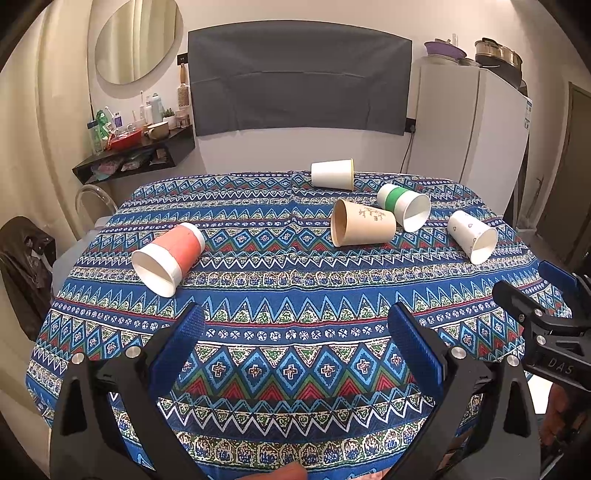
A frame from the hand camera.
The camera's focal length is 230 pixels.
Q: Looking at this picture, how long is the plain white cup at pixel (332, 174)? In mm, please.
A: That's around 91 mm.
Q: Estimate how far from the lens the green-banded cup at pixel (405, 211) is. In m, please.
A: It's about 0.347 m away.
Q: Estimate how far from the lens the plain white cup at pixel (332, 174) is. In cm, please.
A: It's 46.7 cm away.
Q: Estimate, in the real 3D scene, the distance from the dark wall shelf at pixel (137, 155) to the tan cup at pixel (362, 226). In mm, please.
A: I'd say 1064 mm.
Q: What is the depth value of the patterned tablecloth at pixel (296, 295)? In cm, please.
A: It's roughly 26.9 cm from the lens.
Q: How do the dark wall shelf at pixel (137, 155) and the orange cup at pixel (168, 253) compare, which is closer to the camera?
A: It's the orange cup.
